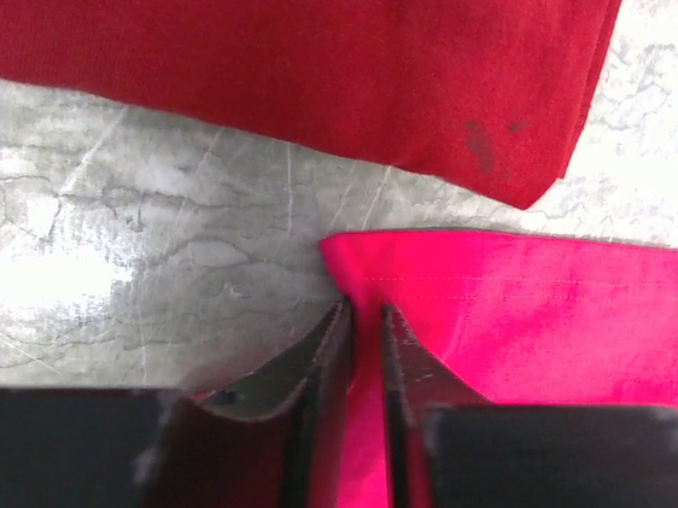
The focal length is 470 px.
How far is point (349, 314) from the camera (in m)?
0.143
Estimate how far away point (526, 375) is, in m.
0.182
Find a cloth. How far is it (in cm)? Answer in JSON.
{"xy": [454, 73], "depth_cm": 11.9}
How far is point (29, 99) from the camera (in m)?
0.109
